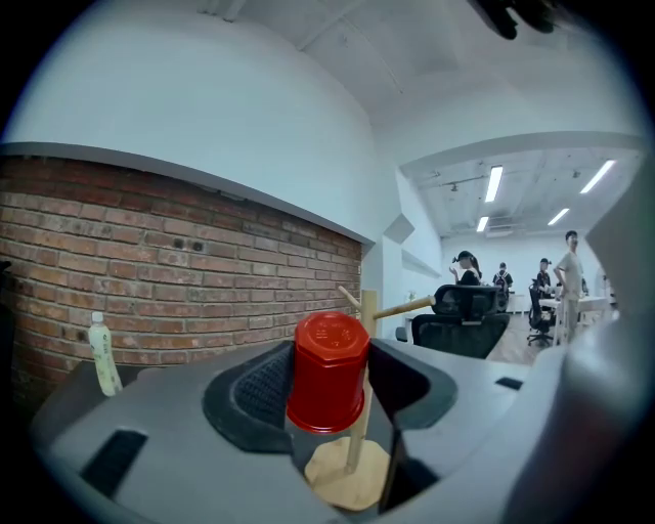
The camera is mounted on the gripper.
distance camera to the red cup at pixel (328,370) ... 76 millimetres
distant one of the spot at (324,398), the spot at (444,309) ... the spot at (444,309)
estimated depth of the spot at (326,188) ... 793 millimetres
the spot at (444,139) vs the spot at (325,370) closest ... the spot at (325,370)
